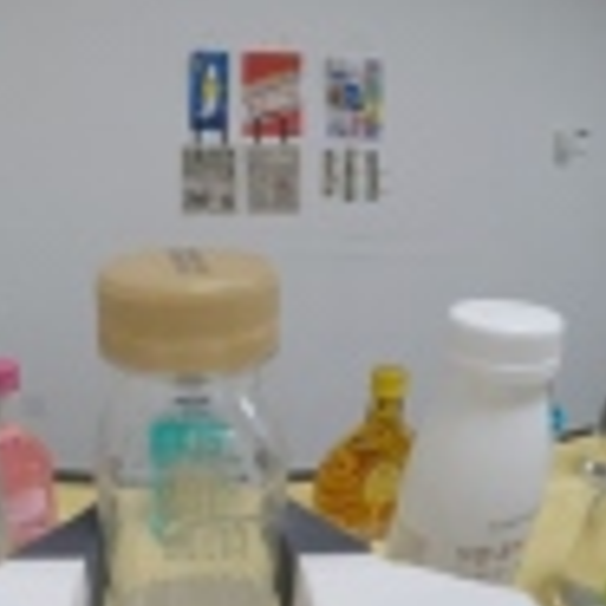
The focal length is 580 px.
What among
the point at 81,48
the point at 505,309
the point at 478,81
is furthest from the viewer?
the point at 478,81

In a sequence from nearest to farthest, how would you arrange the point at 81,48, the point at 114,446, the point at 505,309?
1. the point at 114,446
2. the point at 505,309
3. the point at 81,48

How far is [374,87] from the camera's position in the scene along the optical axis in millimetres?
1960

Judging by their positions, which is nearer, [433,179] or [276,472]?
[276,472]

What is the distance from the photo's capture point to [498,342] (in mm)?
159

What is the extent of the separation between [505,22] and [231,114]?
47.60 inches

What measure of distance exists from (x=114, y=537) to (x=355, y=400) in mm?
2173

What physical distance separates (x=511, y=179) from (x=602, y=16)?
3.243 ft

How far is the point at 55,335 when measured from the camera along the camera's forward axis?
190.9cm

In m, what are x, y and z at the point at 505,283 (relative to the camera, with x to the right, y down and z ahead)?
(0.848, -0.059, 2.272)

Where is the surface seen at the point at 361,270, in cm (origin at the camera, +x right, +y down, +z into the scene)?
(22.1, -11.5, 210.8)

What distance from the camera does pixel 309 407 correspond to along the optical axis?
2195 millimetres

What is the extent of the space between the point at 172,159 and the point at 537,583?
1822 mm

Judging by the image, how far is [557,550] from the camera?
0.884 feet

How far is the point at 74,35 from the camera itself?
167.8 cm

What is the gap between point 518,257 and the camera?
2259 mm

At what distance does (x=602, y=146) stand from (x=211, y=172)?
69.19 inches

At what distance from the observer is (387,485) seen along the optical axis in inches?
11.16

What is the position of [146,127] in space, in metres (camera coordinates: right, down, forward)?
(-0.519, -0.596, 1.813)

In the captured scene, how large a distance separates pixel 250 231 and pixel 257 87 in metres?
0.50

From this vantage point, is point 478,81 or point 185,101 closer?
point 185,101

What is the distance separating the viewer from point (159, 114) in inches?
71.35

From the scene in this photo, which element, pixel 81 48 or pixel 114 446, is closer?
pixel 114 446
